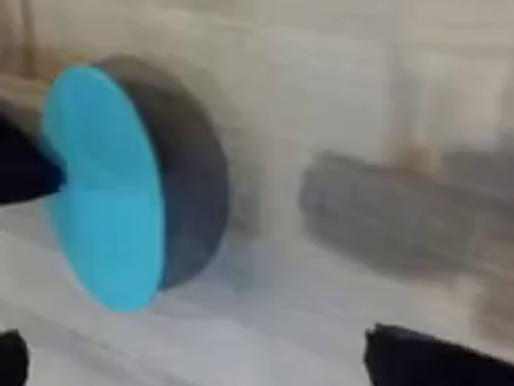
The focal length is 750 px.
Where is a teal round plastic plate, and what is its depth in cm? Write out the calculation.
Location: (107, 205)
Edges: (95, 67), (114, 309)
Apparent size = sqrt((114 - 95)^2 + (309 - 67)^2) = 243 px
True size ≈ 11.2 cm
Distance = focal length * true size / apparent size = 750 * 11.2 / 243 = 34.6 cm
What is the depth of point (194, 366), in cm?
38.3
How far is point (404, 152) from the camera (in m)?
0.282
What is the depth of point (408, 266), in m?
0.297
